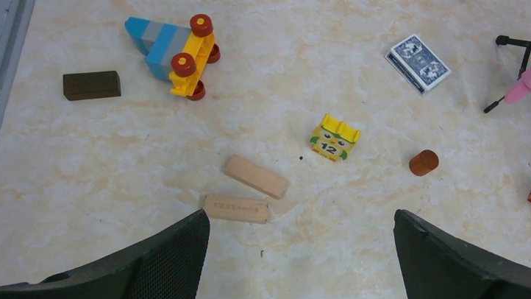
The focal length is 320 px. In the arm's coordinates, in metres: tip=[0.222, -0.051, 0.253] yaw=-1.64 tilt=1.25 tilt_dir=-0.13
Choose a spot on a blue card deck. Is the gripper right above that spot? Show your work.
Blue card deck: pixel (421, 66)
Spot straight below the gripper: (261, 268)
Error right in the image ≈ 0.232 m
Error up in the image ≈ 0.308 m
Image right, in the arm's axes = (cos(yaw), sin(yaw)) = (cos(-1.64), sin(-1.64)) = (-0.069, -0.998)
Image up, in the arm's axes = (-sin(yaw), cos(yaw)) = (0.998, -0.069)
Move = error right × image right + error up × image up = 0.232 × (-0.069, -0.998) + 0.308 × (0.998, -0.069) = (0.291, -0.253) m
Goal = tip + move = (0.222, -0.051) + (0.291, -0.253) = (0.513, -0.304) m
Length of the move = √(0.291² + (-0.253)²) = 0.386 m
Lined up (within 0.02 m)? 0.386 ≥ 0.02, so no
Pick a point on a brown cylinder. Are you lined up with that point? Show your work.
Brown cylinder: pixel (425, 161)
Spot straight below the gripper: (261, 268)
Error right in the image ≈ 0.210 m
Error up in the image ≈ 0.139 m
Image right, in the arm's axes = (cos(yaw), sin(yaw)) = (cos(-1.64), sin(-1.64)) = (-0.069, -0.998)
Image up, in the arm's axes = (-sin(yaw), cos(yaw)) = (0.998, -0.069)
Move = error right × image right + error up × image up = 0.210 × (-0.069, -0.998) + 0.139 × (0.998, -0.069) = (0.124, -0.219) m
Goal = tip + move = (0.222, -0.051) + (0.124, -0.219) = (0.346, -0.270) m
Length of the move = √(0.124² + (-0.219)²) = 0.252 m
Lined up (within 0.02 m)? 0.252 ≥ 0.02, so no
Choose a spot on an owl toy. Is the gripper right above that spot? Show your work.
Owl toy: pixel (334, 138)
Spot straight below the gripper: (261, 268)
Error right in the image ≈ 0.075 m
Error up in the image ≈ 0.147 m
Image right, in the arm's axes = (cos(yaw), sin(yaw)) = (cos(-1.64), sin(-1.64)) = (-0.069, -0.998)
Image up, in the arm's axes = (-sin(yaw), cos(yaw)) = (0.998, -0.069)
Move = error right × image right + error up × image up = 0.075 × (-0.069, -0.998) + 0.147 × (0.998, -0.069) = (0.142, -0.085) m
Goal = tip + move = (0.222, -0.051) + (0.142, -0.085) = (0.364, -0.136) m
Length of the move = √(0.142² + (-0.085)²) = 0.165 m
Lined up (within 0.02 m)? 0.165 ≥ 0.02, so no
